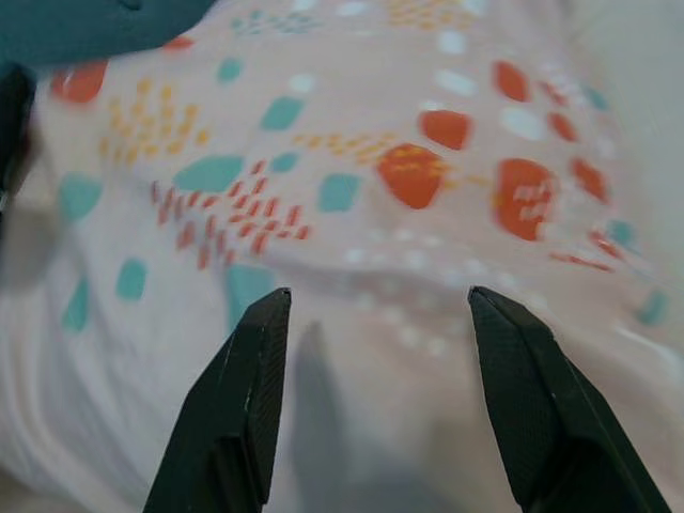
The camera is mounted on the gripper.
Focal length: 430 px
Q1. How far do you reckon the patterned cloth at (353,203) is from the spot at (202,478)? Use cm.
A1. 11.7

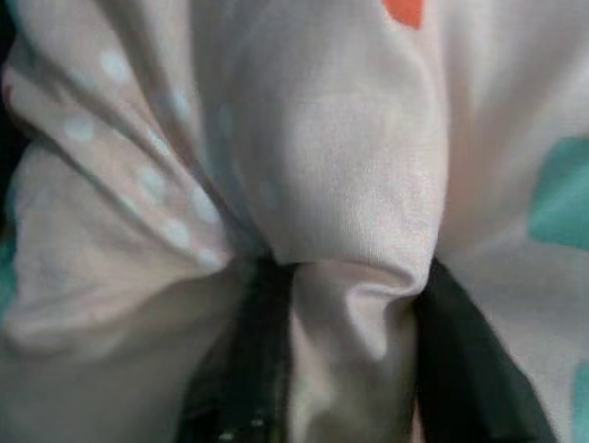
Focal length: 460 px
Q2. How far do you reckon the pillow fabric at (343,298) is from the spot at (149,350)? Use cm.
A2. 4.4

